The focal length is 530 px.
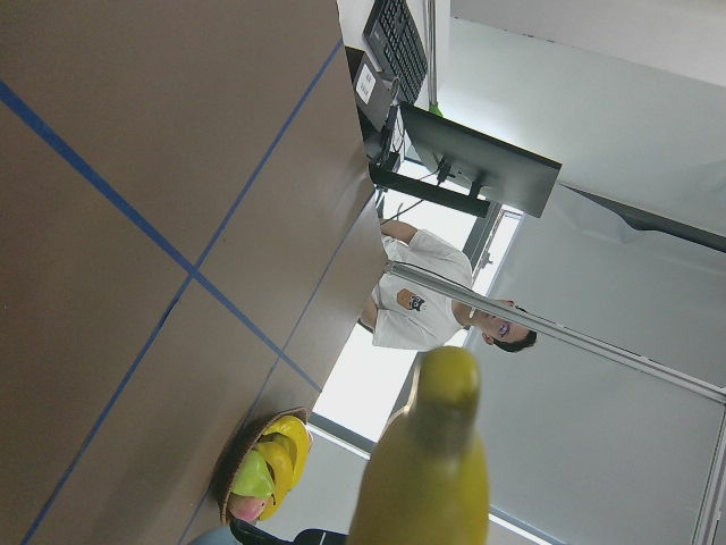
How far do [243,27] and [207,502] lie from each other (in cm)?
77.9

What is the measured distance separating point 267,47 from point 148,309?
324 millimetres

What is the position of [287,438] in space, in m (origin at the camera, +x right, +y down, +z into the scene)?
(-0.150, 0.326, 1.046)

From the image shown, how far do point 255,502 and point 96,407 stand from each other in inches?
19.16

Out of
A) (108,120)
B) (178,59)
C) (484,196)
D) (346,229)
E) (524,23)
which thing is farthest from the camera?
(524,23)

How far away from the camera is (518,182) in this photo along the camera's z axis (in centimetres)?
110.6

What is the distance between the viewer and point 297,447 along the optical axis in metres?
1.059

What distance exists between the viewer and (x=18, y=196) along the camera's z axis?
390mm

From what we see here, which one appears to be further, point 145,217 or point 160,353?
point 160,353

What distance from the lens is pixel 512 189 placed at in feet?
3.862

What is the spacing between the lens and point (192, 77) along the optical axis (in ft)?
1.668

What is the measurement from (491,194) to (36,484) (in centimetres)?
108.4

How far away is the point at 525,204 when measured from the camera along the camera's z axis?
124.9 centimetres

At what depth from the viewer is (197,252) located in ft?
2.050

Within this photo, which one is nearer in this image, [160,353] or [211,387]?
[160,353]

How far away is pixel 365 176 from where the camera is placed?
105.8 cm

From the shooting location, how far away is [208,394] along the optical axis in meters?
0.785

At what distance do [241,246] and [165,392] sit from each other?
21.1 cm

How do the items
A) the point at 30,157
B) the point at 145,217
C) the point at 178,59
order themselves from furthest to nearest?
the point at 145,217
the point at 178,59
the point at 30,157

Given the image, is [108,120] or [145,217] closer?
[108,120]

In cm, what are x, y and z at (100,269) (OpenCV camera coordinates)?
(-24.6, -0.5, 49.3)

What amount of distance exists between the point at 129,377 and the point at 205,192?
8.93 inches

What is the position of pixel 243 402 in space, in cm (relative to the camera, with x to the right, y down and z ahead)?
(-20.8, 22.2, 91.4)
